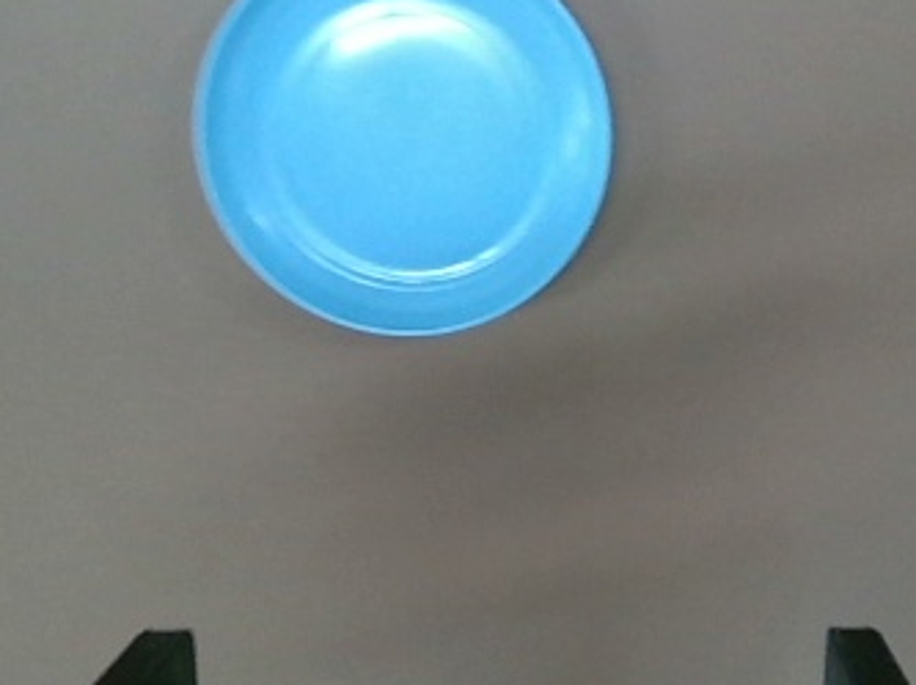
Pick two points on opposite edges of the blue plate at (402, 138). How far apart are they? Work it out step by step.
Actual span ~ 19.7 cm
Edge pixels: (196, 132), (609, 132)
Span in the image = 609 - 196 = 413 px
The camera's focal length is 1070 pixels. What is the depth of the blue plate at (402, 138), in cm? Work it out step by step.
Distance = focal length * actual span / span in the image = 1070 * 19.7 / 413 = 51.0 cm
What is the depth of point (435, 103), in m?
0.53
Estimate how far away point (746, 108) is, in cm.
53.8
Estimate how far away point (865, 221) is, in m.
0.55
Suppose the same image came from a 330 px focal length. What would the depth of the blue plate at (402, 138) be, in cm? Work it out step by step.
Distance = focal length * actual span / span in the image = 330 * 19.7 / 413 = 15.7 cm
